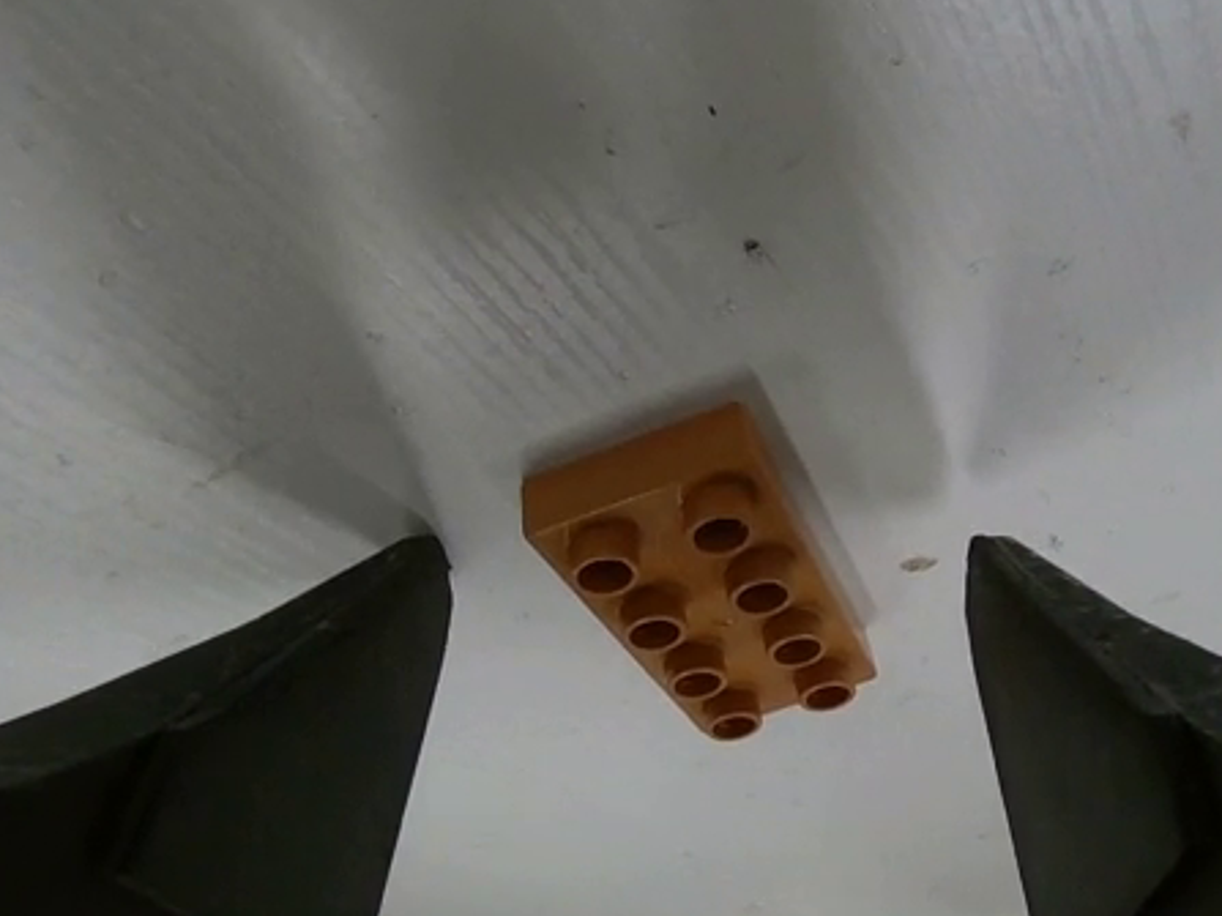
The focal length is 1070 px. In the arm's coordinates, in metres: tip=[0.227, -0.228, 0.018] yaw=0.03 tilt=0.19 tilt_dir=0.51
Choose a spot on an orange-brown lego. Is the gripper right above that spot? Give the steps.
Orange-brown lego: pixel (673, 529)
Spot straight below the gripper: (698, 558)
Error right in the picture ≈ -0.003 m
Error up in the picture ≈ 0.009 m
Picture right, in the arm's axes = (cos(yaw), sin(yaw)) = (cos(0.03), sin(0.03)) = (1.000, 0.030)
Picture up, in the arm's axes = (-sin(yaw), cos(yaw)) = (-0.030, 1.000)
Move = error right × picture right + error up × picture up = -0.003 × (1.000, 0.030) + 0.009 × (-0.030, 1.000) = (-0.003, 0.009) m
New position = tip + move = (0.227, -0.228) + (-0.003, 0.009) = (0.224, -0.219) m
Distance to move = √((-0.003)² + 0.009²) = 0.009 m
Lined up (within 0.02 m)? 0.009 < 0.02, so yes
